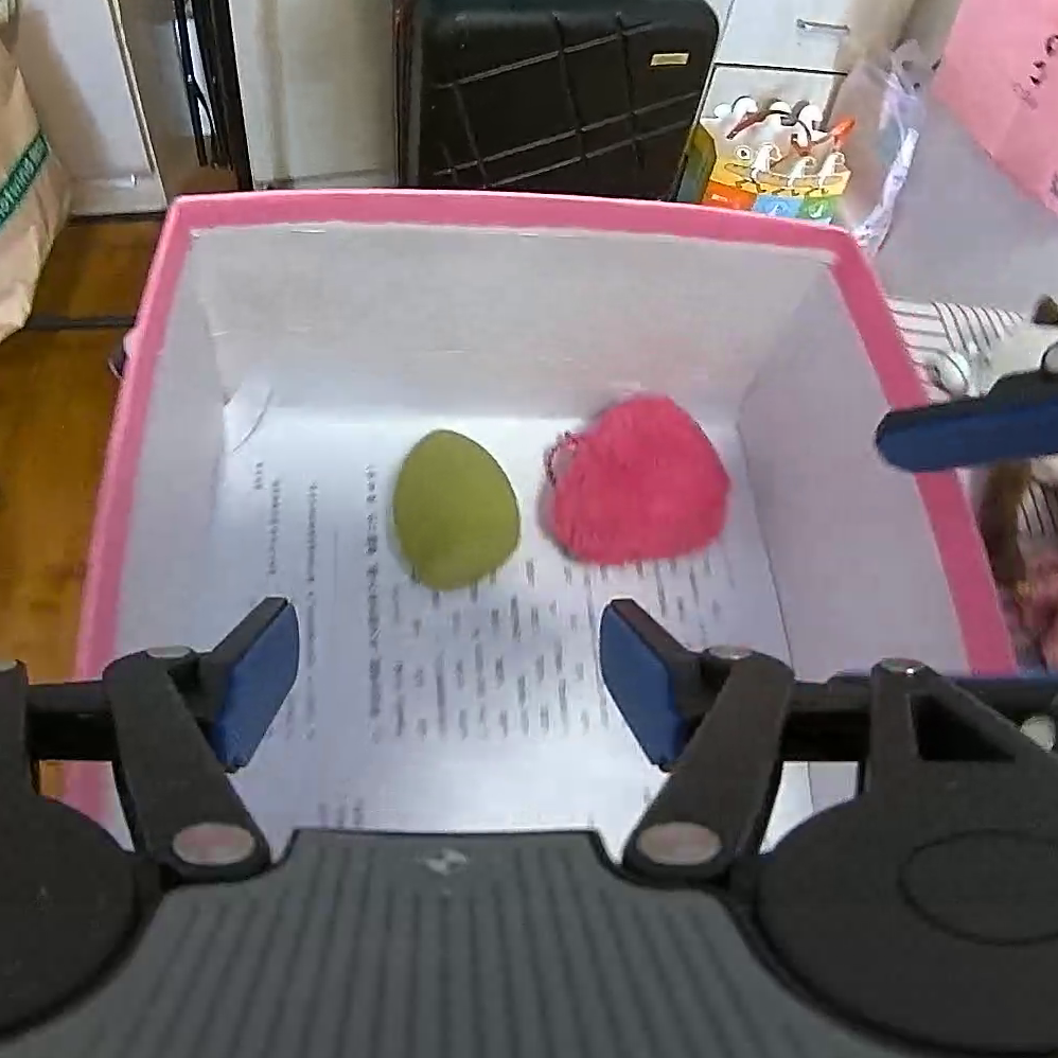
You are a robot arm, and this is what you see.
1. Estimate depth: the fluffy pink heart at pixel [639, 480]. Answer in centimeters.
25.4
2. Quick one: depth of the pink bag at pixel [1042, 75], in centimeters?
68.4
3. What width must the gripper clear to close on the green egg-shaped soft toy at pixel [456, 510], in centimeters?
4.2
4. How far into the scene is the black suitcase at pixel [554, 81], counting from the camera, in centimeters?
79.0
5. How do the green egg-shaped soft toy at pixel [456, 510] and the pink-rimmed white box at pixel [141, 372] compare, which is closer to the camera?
pink-rimmed white box
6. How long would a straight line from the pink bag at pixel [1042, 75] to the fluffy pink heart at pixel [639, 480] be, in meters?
0.913
